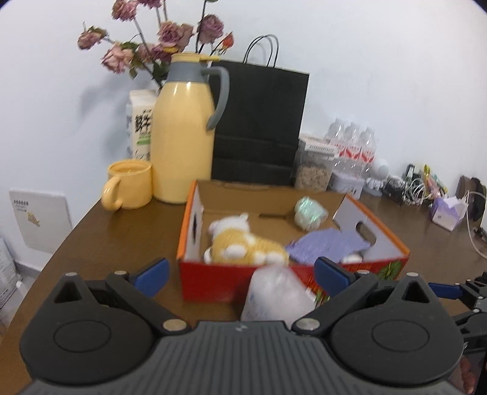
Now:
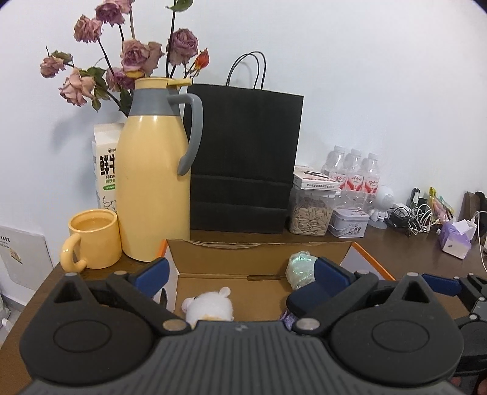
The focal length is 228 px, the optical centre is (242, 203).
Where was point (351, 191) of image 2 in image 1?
[350, 159]
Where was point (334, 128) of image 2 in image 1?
[335, 103]
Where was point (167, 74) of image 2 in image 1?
[196, 51]
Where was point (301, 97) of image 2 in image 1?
[307, 75]
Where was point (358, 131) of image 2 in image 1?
[357, 107]
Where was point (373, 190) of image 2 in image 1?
[370, 160]
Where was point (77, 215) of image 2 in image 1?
[115, 164]
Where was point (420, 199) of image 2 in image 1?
[414, 174]
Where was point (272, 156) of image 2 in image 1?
[281, 122]
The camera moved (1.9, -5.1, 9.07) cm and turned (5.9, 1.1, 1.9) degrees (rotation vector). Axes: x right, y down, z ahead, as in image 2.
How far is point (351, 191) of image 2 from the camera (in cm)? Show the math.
In image 1: (350, 159)
Lens distortion: too large to triangulate
Estimated depth ≈ 60.1 cm
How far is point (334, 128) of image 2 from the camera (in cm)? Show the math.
In image 1: (335, 103)
Lens distortion: too large to triangulate
Estimated depth ≈ 58.9 cm
